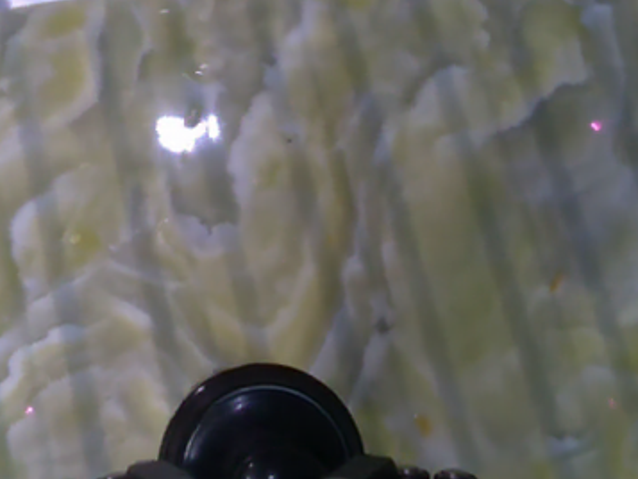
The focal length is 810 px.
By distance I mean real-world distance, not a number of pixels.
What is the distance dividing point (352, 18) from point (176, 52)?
0.089 m

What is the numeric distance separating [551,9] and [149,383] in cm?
26.9

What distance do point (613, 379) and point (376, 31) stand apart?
200 millimetres

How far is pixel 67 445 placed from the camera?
13.79 inches

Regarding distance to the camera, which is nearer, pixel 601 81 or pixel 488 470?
pixel 488 470

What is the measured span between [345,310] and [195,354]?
7.2cm

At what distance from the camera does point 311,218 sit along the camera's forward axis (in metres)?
0.382

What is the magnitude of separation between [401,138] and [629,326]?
13.8 cm

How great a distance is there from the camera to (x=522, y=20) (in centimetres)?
41.2

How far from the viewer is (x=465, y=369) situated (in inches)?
14.77

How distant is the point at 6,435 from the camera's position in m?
0.349

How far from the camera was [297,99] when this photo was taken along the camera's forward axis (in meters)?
0.393

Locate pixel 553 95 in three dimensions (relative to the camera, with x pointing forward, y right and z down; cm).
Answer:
(40.5, 11.5, -7.1)

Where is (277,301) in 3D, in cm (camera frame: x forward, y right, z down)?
(37.3, -1.9, 2.9)

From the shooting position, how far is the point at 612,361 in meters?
0.382

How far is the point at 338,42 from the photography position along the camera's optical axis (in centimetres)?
40.1

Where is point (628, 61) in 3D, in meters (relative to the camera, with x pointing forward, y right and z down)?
(0.413, 0.153, -0.088)

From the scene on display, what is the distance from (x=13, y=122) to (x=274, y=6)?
0.139 metres

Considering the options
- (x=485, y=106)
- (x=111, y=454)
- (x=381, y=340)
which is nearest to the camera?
(x=111, y=454)

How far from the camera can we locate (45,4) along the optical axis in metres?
0.390

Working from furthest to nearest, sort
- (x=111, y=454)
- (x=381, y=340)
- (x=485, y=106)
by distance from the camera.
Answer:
(x=485, y=106)
(x=381, y=340)
(x=111, y=454)

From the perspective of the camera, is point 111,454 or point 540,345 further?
point 540,345

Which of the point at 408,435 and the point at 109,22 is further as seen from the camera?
the point at 109,22
